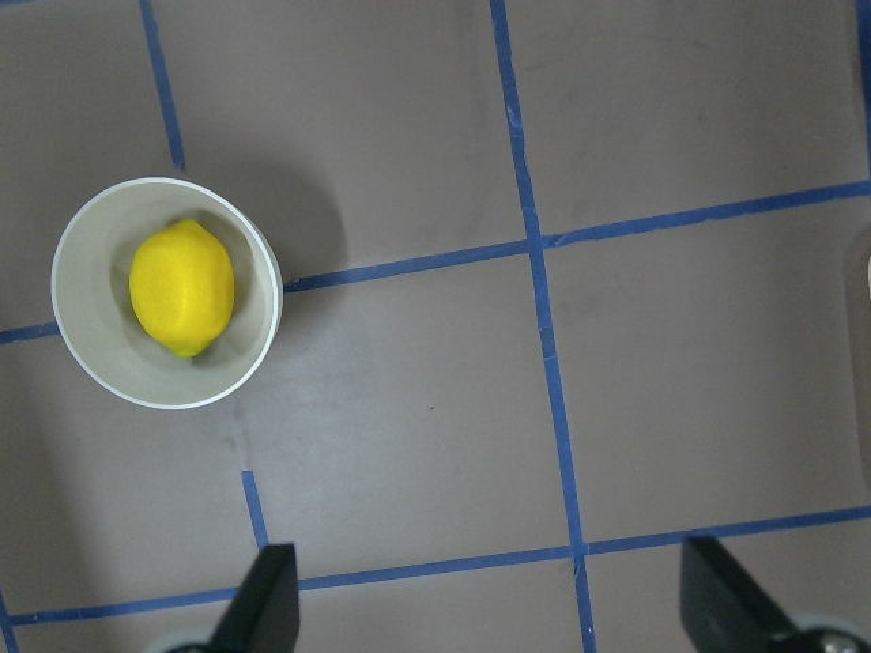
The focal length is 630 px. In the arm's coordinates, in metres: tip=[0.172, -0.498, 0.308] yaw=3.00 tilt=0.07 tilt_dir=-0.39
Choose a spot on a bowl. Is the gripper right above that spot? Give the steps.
Bowl: pixel (104, 336)
Going straight down, the gripper lands at: (484, 364)
Offset right in the picture ≈ -0.262 m
Offset up in the picture ≈ 0.030 m
Picture right, in the arm's axes = (cos(yaw), sin(yaw)) = (cos(3.00), sin(3.00)) = (-0.990, 0.141)
Picture up, in the arm's axes = (-sin(yaw), cos(yaw)) = (-0.141, -0.990)
Move = offset right × picture right + offset up × picture up = -0.262 × (-0.990, 0.141) + 0.030 × (-0.141, -0.990) = (0.255, -0.067) m
Goal = tip + move = (0.172, -0.498) + (0.255, -0.067) = (0.427, -0.565) m
Distance to move = √(0.255² + (-0.067)²) = 0.264 m
Lined up (within 0.02 m)? 0.264 ≥ 0.02, so no
